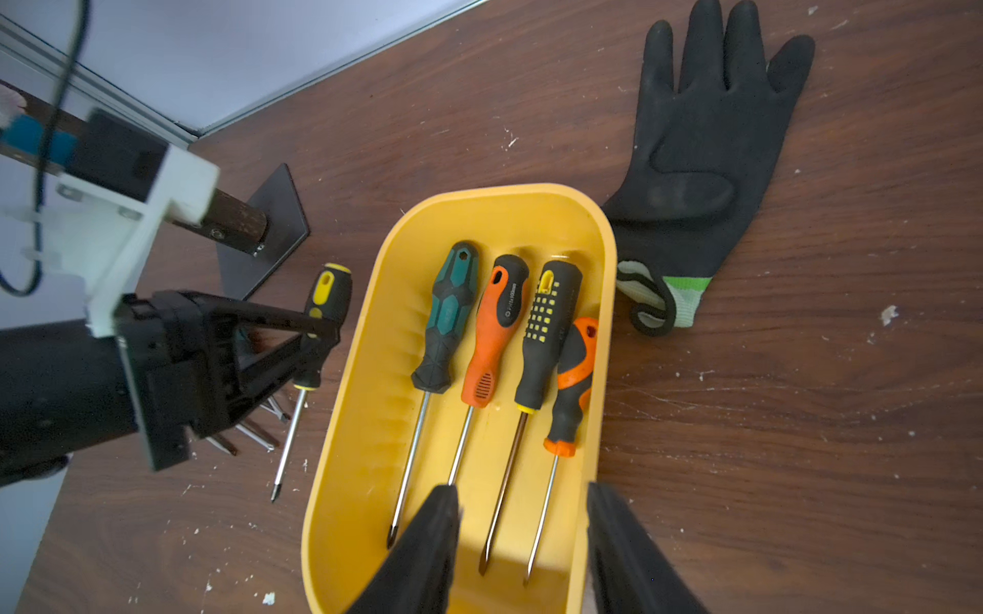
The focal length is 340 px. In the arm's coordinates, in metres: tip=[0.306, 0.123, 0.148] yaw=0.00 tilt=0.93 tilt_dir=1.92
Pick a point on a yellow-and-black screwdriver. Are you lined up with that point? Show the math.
Yellow-and-black screwdriver: pixel (332, 287)
Going straight down, the gripper lands at: (608, 482)
Gap right in the image: about -0.169 m
Gap up in the image: about 0.116 m
Image right, in the arm's axes = (cos(yaw), sin(yaw)) = (cos(0.00), sin(0.00)) = (1.000, 0.000)
Image up, in the arm's axes = (-sin(yaw), cos(yaw)) = (0.000, 1.000)
Move = gap right * image right + gap up * image up = -0.169 * (1.000, 0.000) + 0.116 * (0.000, 1.000) = (-0.169, 0.116) m
New position = tip + move = (0.306, 0.123) + (-0.169, 0.116) = (0.137, 0.239) m
Length of the move = sqrt((-0.169)^2 + 0.116^2) = 0.205 m
Lined up (within 0.02 m)? 0.205 >= 0.02, so no
